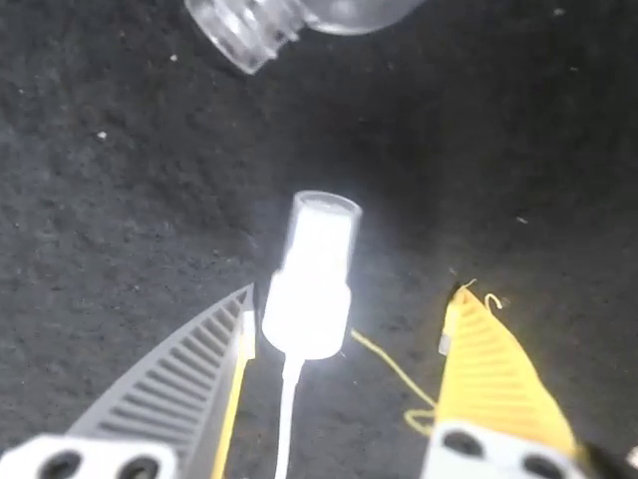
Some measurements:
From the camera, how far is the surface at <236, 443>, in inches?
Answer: Estimated at 6.8 inches.
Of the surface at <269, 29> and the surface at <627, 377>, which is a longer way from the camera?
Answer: The more distant is the surface at <627, 377>.
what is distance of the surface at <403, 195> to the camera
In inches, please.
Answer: 5.2 inches from the camera.
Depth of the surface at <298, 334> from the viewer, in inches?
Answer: 4.6 inches or so.
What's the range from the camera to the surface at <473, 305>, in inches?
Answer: Its depth is about 4.8 inches.
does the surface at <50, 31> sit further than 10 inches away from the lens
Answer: No.
